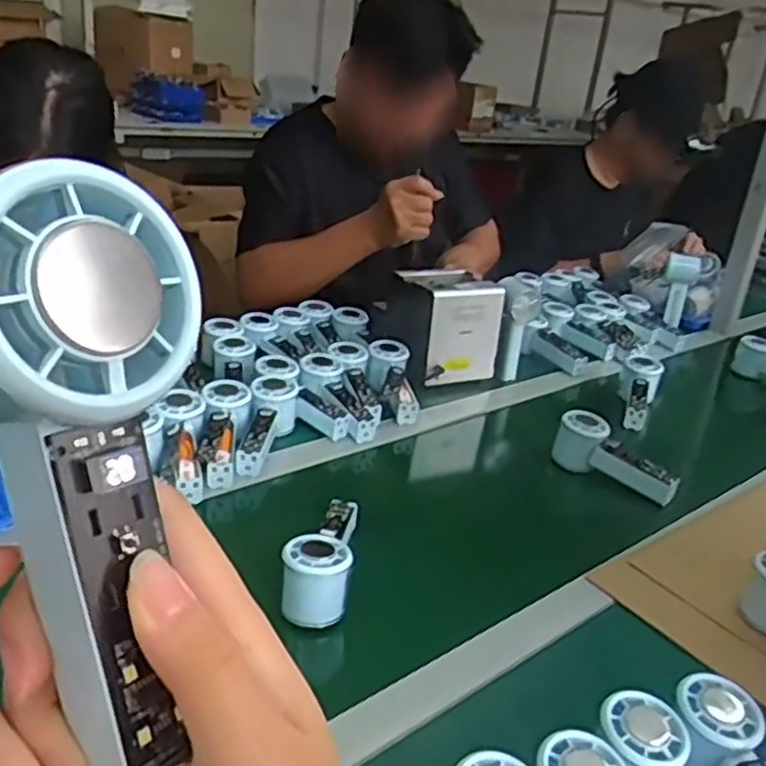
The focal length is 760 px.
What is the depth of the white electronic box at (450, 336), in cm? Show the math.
Endpoints: (450, 271), (450, 384)
True span ≈ 16.9 cm
Span in the image = 384 − 271 = 113 px
Depth = focal length × true span ÷ span in the image = 760 × 16.9 ÷ 113 = 113.7 cm
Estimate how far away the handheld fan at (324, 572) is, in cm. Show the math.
Endpoints: (333, 498), (319, 629)
True span ≈ 12.0 cm
Span in the image = √((333 − 319)² + (629 − 498)²) = 132 px
Depth = focal length × true span ÷ span in the image = 760 × 12.0 ÷ 132 = 69.1 cm
